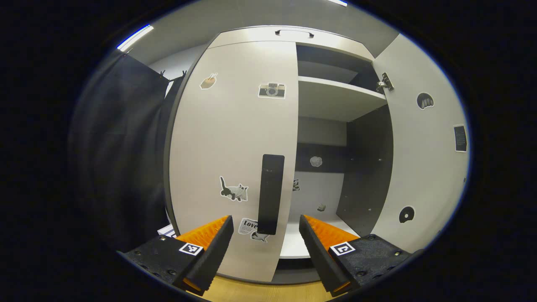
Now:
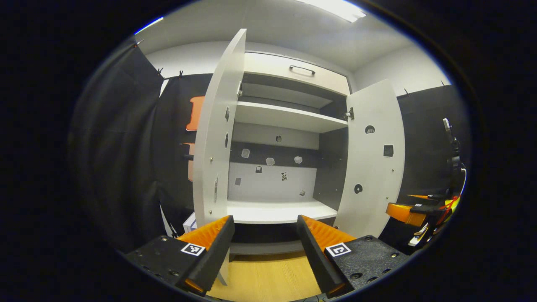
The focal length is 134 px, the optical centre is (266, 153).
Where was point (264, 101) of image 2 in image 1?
hidden
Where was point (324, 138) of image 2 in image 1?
[353, 128]
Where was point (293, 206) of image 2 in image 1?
hidden
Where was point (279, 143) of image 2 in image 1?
hidden
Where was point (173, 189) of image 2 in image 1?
hidden
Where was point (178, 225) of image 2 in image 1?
hidden
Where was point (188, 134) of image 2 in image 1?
hidden
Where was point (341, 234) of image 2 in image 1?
on the gripper
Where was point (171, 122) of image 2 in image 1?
hidden
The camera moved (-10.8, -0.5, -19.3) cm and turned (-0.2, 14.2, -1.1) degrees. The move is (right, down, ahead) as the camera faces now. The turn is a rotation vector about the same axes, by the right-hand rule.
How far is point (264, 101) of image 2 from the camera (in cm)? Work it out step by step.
Match in image 1: hidden, so can't triangulate
Depth by eye ≈ 64.9 cm
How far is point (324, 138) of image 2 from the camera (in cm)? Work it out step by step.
Match in image 1: (353, 128)
Lens distortion: too large to triangulate
Depth by eye ≈ 69.6 cm
